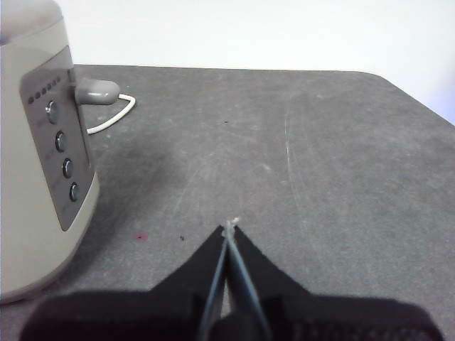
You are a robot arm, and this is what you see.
If a curtain were drawn across the photo starting from the left edge, would the grey lever be hidden before the centre is?
A. yes
B. no

A

If this picture were rotated 90 degrees counterclockwise, which of the grey lever or the toaster would be further left?
A. the grey lever
B. the toaster

A

Would pulling the toaster to the left bring it closer to the centre of the photo?
A. no
B. yes

A

If detections are sorted by top-left-origin y in descending order, which comes first, the toaster or the grey lever?
A. the grey lever
B. the toaster

B

